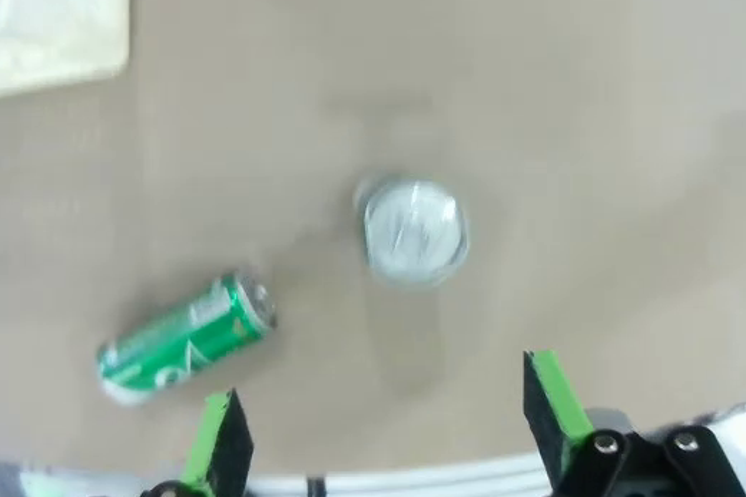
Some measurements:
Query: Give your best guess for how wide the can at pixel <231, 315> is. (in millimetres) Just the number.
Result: 43
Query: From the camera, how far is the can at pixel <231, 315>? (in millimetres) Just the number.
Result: 321
